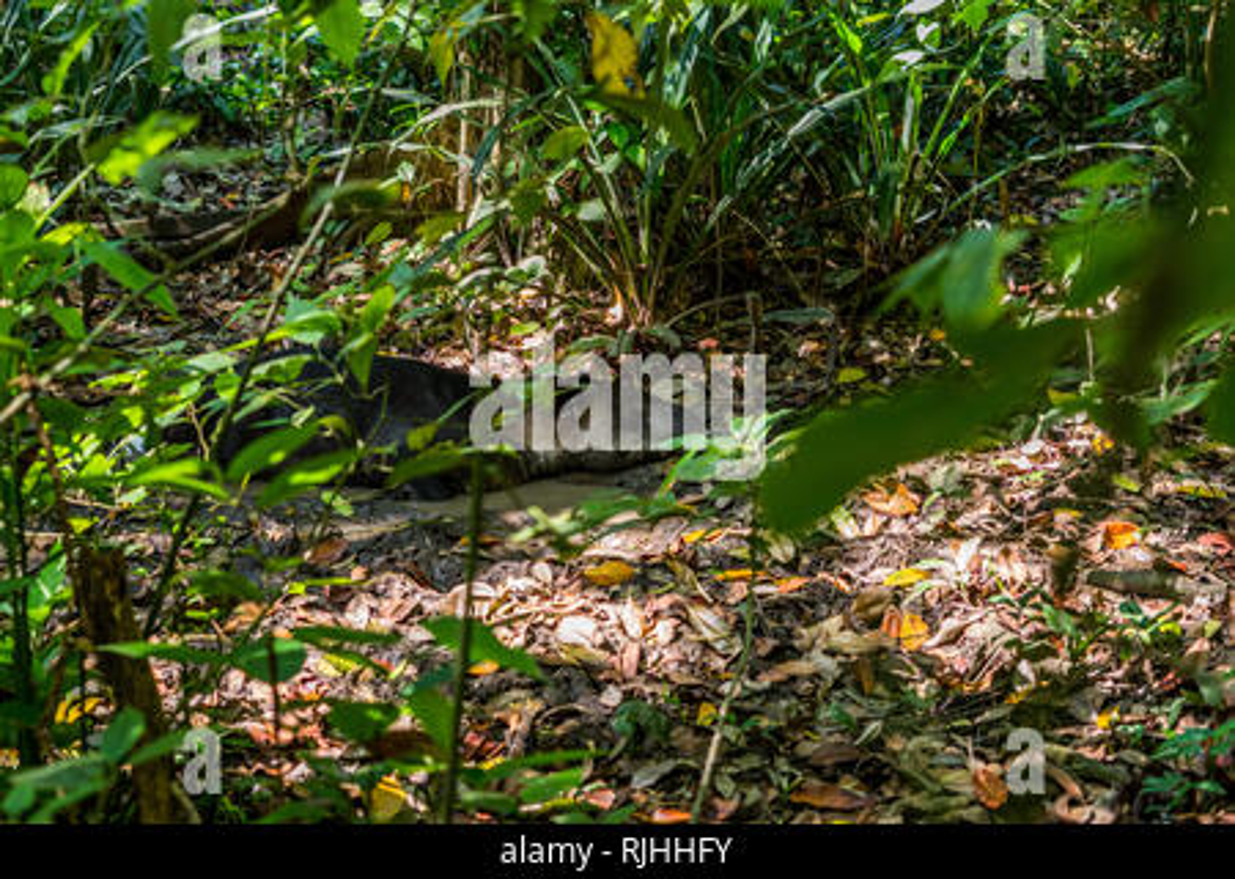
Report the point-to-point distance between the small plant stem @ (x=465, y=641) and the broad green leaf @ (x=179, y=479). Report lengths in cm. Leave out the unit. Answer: 50
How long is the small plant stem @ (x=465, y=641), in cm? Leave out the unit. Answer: 54
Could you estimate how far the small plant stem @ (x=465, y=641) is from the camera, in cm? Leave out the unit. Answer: 234
